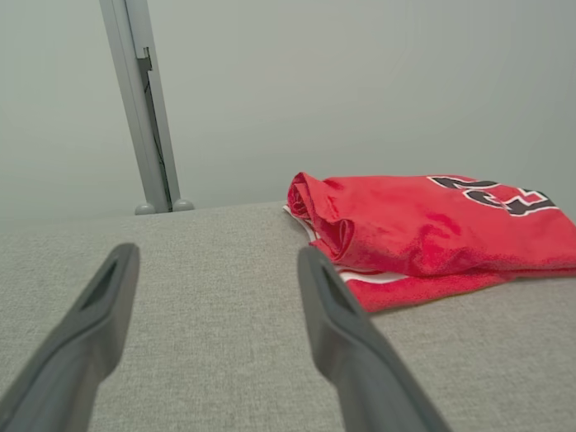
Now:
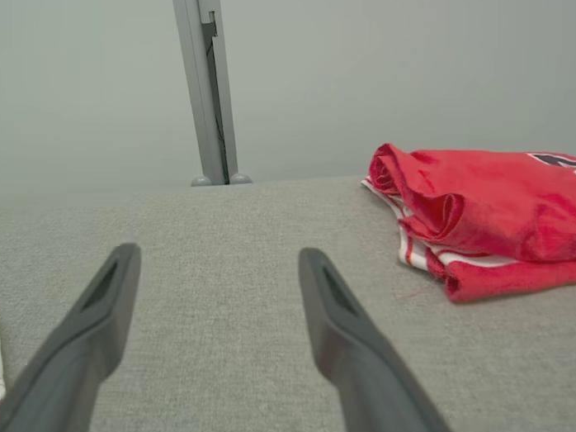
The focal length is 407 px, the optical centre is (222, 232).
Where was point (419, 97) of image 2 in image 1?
[344, 124]
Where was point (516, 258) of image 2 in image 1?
[405, 273]
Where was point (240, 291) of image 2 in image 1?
[161, 317]
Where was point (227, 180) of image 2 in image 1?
[170, 206]
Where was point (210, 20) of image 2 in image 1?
[145, 55]
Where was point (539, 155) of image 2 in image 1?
[437, 178]
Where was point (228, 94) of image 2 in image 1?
[167, 124]
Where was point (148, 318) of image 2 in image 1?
hidden
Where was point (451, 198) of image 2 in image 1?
[345, 223]
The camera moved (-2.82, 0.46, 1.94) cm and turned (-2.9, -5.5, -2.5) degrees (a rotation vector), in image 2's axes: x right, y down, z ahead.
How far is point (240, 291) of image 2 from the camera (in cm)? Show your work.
Same point in image 1: (161, 317)
Lens distortion: small
Corrected for the turn = (161, 317) rotated by (2.9, 5.5, 2.5) degrees = (198, 293)
Disparity in x = 198 - 240 = -42 px
Pixels from centre = 198 - 222 = -24 px
Depth = (focal length × move right - pixels from centre × move ahead) / disparity = (407 × (-2.82) - (-24) × 1.94) / (-42) = (-1147.74 - (-46.56)) / (-42) = -1101.18 / (-42) = 26.2 cm
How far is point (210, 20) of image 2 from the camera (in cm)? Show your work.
Same point in image 1: (145, 55)
Lens distortion: small
Corrected for the turn = (145, 55) rotated by (2.9, 5.5, 2.5) degrees = (192, 30)
Disparity in x = 192 - 210 = -18 px
Pixels from centre = 192 - 222 = -30 px
Depth = (focal length × move right - pixels from centre × move ahead) / disparity = (407 × (-2.82) - (-30) × 1.94) / (-18) = (-1147.74 - (-58.2)) / (-18) = -1089.54 / (-18) = 60.5 cm
